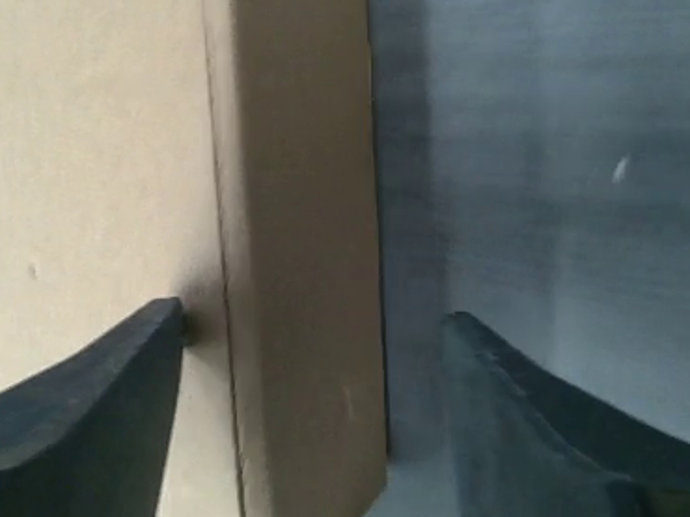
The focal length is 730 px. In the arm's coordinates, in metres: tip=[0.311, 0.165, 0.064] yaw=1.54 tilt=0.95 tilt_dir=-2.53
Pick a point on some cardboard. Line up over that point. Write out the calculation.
Cardboard: pixel (47, 30)
Going straight down, the gripper lands at: (308, 322)
Offset right in the image ≈ -0.052 m
Offset up in the image ≈ 0.058 m
Image right, in the arm's axes = (cos(yaw), sin(yaw)) = (cos(1.54), sin(1.54)) = (0.031, 1.000)
Image up, in the arm's axes = (-sin(yaw), cos(yaw)) = (-1.000, 0.031)
Move = offset right × image right + offset up × image up = -0.052 × (0.031, 1.000) + 0.058 × (-1.000, 0.031) = (-0.060, -0.050) m
New position = tip + move = (0.311, 0.165) + (-0.060, -0.050) = (0.251, 0.115) m
Length of the move = √((-0.060)² + (-0.050)²) = 0.078 m
Already lined up (within 0.02 m)? 0.078 ≥ 0.02, so no
